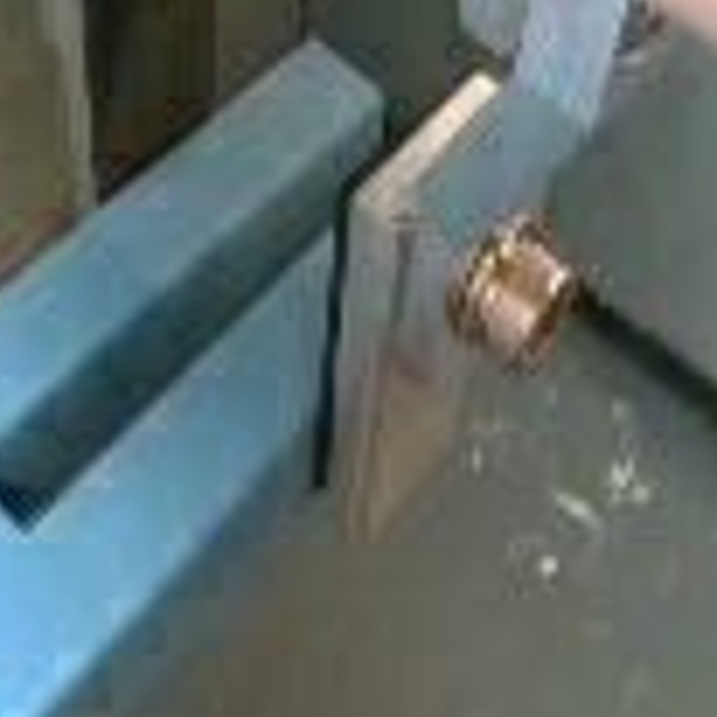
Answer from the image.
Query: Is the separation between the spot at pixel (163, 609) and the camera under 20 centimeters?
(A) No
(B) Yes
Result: (B) Yes
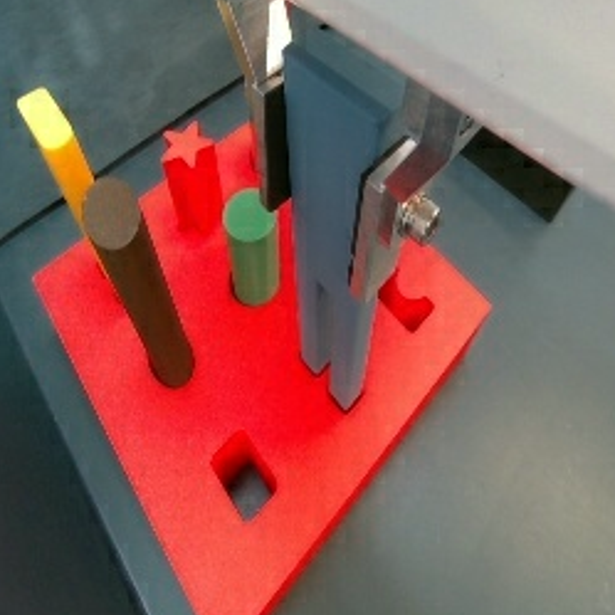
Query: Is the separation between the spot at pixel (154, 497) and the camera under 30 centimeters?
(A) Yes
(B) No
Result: (A) Yes
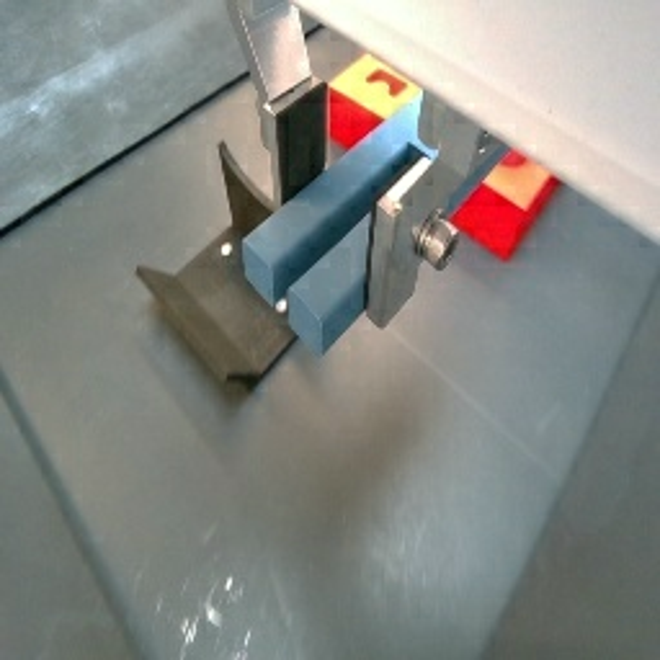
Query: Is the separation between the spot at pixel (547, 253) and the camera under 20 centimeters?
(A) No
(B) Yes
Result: (A) No
